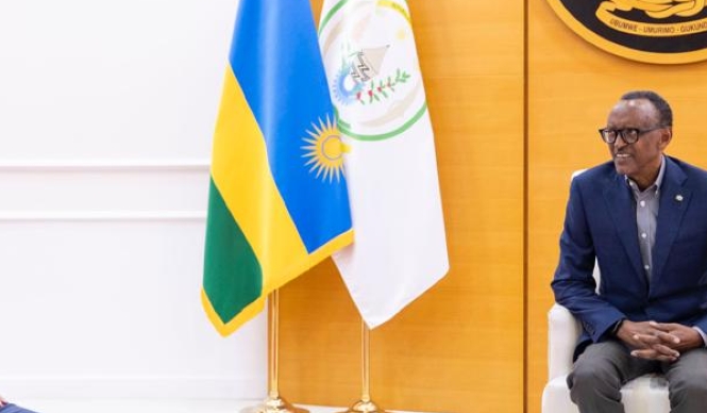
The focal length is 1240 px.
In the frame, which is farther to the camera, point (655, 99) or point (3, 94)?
point (3, 94)

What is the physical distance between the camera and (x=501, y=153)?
536 cm

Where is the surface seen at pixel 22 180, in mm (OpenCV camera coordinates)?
(-1610, -128, 5949)

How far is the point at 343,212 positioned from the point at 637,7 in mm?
1459

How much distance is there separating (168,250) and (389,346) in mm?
1182

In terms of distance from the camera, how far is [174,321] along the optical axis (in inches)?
232

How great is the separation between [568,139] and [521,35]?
0.49 metres

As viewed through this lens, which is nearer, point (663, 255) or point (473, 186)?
point (663, 255)

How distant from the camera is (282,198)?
207 inches

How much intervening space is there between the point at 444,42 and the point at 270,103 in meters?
0.82

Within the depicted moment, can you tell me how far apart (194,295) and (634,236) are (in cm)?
275

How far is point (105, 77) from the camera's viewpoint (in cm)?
591

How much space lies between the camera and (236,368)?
584cm

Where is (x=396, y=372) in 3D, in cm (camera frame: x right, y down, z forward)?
(19, 74, 553)

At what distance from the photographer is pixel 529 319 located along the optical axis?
5.33m

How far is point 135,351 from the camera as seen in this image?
233 inches

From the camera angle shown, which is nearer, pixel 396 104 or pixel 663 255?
pixel 663 255

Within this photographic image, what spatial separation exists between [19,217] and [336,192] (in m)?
1.68

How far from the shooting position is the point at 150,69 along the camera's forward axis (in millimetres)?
5882

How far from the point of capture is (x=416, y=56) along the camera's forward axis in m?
5.30

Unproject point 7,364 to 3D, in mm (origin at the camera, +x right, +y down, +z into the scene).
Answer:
(-1690, 773, 5958)
